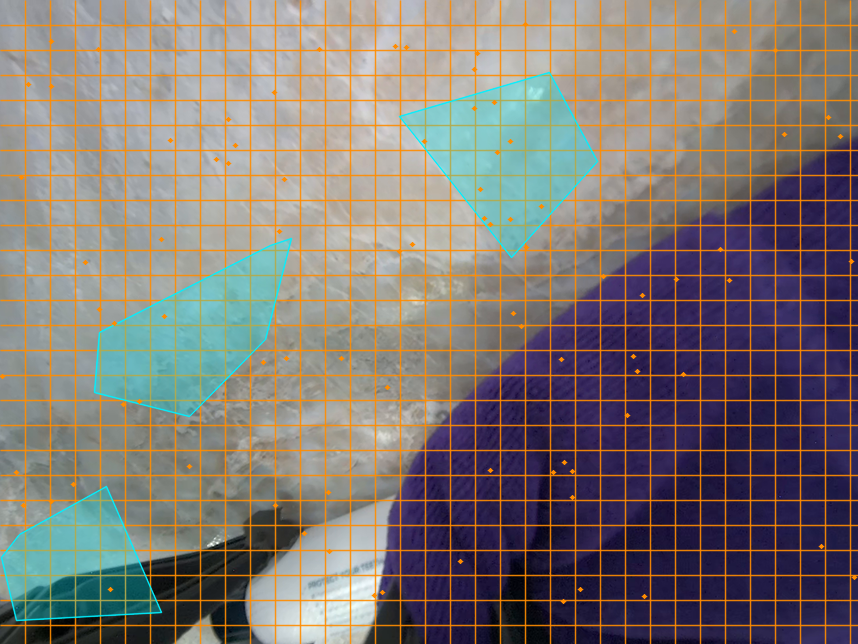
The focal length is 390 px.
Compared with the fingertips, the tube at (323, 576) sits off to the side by four centimetres to the left.
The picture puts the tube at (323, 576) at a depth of twelve centimetres.
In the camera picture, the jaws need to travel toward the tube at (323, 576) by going down.
